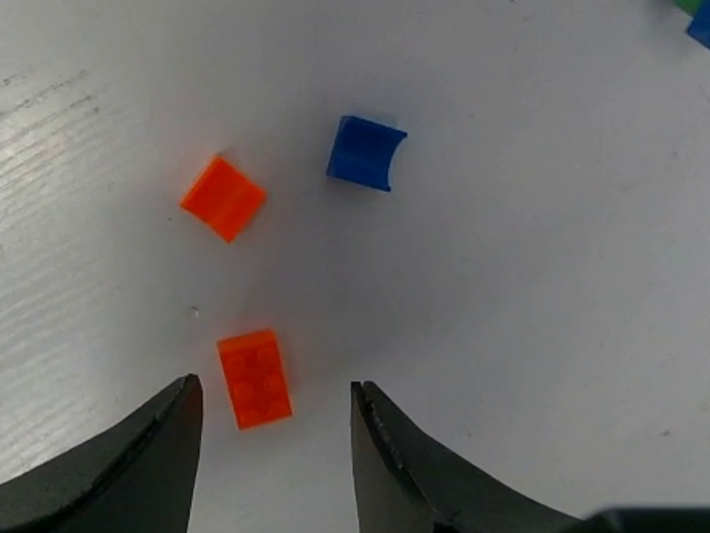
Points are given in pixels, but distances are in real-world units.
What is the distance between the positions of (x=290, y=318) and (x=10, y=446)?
0.278 ft

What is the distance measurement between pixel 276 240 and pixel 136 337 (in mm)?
46

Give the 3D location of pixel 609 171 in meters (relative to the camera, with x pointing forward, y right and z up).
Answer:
(0.192, 0.074, 0.027)

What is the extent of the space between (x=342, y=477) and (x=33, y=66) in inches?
5.56

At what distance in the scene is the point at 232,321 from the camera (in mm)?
171

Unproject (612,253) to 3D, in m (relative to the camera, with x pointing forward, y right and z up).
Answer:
(0.199, 0.078, 0.004)

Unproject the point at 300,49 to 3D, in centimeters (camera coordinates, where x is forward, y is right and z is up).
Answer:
(16.0, -1.4, 5.4)

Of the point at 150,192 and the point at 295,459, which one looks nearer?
the point at 150,192

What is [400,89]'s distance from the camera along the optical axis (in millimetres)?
170

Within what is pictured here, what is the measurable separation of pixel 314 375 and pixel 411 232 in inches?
1.94

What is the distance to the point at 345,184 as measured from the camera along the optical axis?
0.562ft

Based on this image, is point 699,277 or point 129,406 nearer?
point 129,406

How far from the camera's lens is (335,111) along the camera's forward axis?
0.166 metres

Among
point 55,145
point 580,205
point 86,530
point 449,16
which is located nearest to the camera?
point 86,530

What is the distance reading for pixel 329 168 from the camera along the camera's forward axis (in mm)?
166

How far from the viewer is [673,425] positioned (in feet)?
0.731

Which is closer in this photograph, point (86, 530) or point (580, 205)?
point (86, 530)

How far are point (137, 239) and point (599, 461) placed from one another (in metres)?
0.168

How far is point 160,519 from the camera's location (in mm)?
107

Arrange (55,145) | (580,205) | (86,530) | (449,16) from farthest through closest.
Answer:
(580,205) > (449,16) > (55,145) > (86,530)

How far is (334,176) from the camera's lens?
0.169 meters

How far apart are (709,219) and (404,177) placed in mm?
102

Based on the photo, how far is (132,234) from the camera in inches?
6.24
